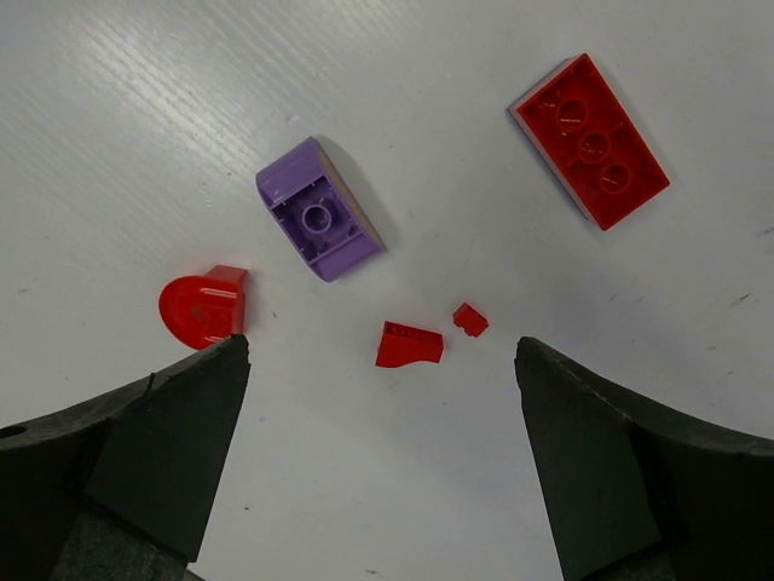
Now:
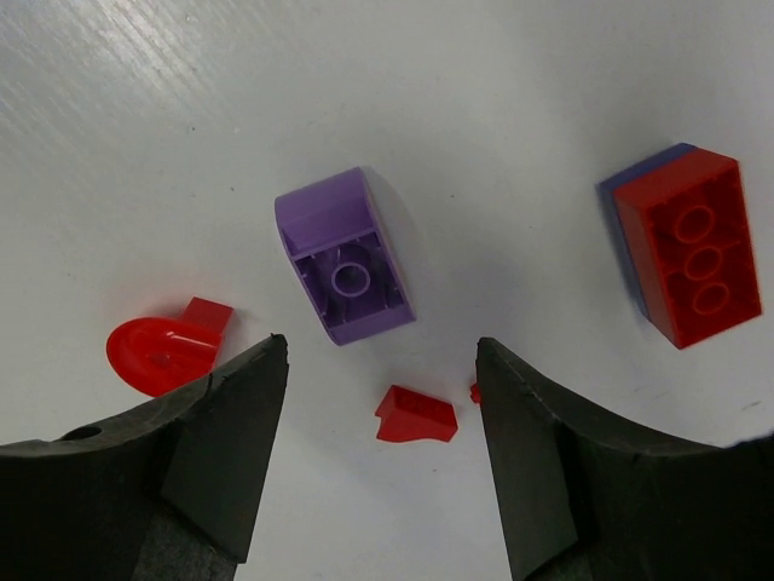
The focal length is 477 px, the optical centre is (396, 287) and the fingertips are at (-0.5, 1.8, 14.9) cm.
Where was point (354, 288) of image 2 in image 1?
[321, 226]
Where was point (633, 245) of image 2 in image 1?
[536, 147]
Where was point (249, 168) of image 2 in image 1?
[238, 155]
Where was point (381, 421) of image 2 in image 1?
[377, 350]
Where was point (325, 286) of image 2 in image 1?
[300, 228]
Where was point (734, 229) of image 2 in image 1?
[609, 111]
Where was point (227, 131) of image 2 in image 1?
[219, 130]
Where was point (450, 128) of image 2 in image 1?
[375, 94]
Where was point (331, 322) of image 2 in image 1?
[310, 257]
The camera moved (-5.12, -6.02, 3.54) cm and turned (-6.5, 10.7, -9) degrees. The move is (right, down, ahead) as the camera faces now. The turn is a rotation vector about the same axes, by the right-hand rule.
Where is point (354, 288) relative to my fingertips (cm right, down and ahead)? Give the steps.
Same point in image 1: (321, 226)
Lens distortion: small
With the camera's turn undone = (321, 226) rotated by (6.5, -10.7, 9) degrees = (239, 147)
Shift in y = 147 − 288 = -141 px
Pixels from centre = 147 − 287 = -140 px
Depth = (focal length × move down − pixels from centre × move ahead) / shift = (477 × (-6.02) − (-140) × 3.54) / (-141) = (-2871.54 − (-495.6)) / (-141) = -2375.94 / (-141) = 16.9 cm
Right of the camera = (x − centre x) × depth / focal length = (354 − 396) × 16.9 / 477 = -1.5 cm
Down from the camera = (y − centre y) × depth / focal length = (288 − 287) × 16.9 / 477 = 0.0 cm
From the fingertips = (right, down, depth) − fingertips = (-1.5, 0.0, 16.9) − (-0.5, 1.8, 14.9) = (-1.0, -1.8, 2.0) cm
Between the fingers? no
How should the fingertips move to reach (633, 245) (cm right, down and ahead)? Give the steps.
Same point in image 1: (536, 147)
Lens distortion: small
With the camera's turn undone = (536, 147) rotated by (6.5, -10.7, 9) degrees = (471, 110)
Shift in x = 471 − 633 = -162 px
Pixels from centre = 471 − 396 = 75 px
Depth = (focal length × move right − pixels from centre × move ahead) / shift = (477 × (-5.12) − 75 × 3.54) / (-162) = (-2442.24 − 265.5) / (-162) = -2707.74 / (-162) = 16.7 cm
Right of the camera = (x − centre x) × depth / focal length = (633 − 396) × 16.7 / 477 = 8.3 cm
Down from the camera = (y − centre y) × depth / focal length = (245 − 287) × 16.7 / 477 = -1.5 cm
From the fingertips = (right, down, depth) − fingertips = (8.3, -1.5, 16.7) − (-0.5, 1.8, 14.9) = (8.8, -3.3, 1.8) cm
Between the fingers? no
